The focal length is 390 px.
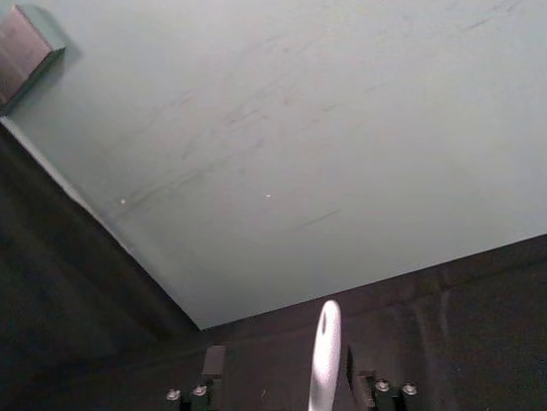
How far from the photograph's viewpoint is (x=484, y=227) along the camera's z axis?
0.70m

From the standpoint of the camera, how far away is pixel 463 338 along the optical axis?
32.2 cm

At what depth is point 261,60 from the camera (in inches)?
25.19

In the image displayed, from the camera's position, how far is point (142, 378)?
0.55m

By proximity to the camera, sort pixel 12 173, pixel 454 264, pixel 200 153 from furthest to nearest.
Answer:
1. pixel 12 173
2. pixel 200 153
3. pixel 454 264

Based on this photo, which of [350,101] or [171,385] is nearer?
[171,385]

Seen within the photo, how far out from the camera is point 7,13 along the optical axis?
2.280ft

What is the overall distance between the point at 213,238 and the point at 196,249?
59 mm

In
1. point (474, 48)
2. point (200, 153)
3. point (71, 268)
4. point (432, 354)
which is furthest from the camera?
point (71, 268)

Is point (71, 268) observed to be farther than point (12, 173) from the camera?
Yes

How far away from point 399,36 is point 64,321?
0.89 m

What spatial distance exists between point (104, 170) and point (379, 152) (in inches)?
22.70

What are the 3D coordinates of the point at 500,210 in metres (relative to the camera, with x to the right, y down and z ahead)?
(0.389, 0.009, 0.679)

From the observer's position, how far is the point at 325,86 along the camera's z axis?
2.092 feet

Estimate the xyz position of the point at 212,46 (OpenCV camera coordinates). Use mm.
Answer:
(-102, -263, 645)

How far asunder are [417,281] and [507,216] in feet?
1.27

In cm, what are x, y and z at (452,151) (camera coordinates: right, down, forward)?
(29.1, -8.8, 64.4)

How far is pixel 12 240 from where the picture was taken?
81.4 cm

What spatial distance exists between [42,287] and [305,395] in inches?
28.47

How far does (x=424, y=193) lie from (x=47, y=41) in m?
0.72

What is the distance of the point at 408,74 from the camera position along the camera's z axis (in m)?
0.60

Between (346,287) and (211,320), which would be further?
(211,320)

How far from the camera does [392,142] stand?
0.66 m
